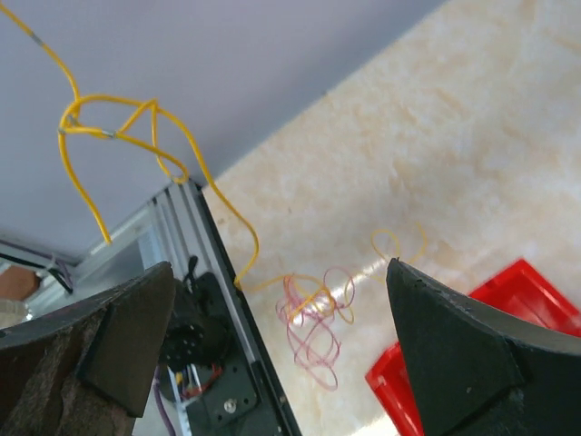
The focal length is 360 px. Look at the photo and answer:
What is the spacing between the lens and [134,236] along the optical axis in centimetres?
63.8

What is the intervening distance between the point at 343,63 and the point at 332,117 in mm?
109

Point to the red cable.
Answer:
[313, 336]

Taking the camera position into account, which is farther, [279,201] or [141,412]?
[279,201]

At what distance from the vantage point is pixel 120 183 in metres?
0.607

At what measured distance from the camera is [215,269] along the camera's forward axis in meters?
0.528

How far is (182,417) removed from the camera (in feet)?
1.493

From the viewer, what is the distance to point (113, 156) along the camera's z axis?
567mm

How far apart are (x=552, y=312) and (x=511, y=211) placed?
0.458ft

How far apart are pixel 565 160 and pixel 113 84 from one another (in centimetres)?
56.5

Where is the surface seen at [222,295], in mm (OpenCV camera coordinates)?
(-95, 105, 500)

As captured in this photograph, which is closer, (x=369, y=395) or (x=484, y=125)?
(x=369, y=395)

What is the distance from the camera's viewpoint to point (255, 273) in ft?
1.636

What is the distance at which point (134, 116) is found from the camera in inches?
20.27

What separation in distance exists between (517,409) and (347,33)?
0.606m

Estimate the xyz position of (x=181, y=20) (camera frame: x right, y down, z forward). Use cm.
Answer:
(-14.3, -26.3, 46.1)

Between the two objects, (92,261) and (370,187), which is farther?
(92,261)

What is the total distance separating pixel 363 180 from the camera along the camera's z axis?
1.580 ft
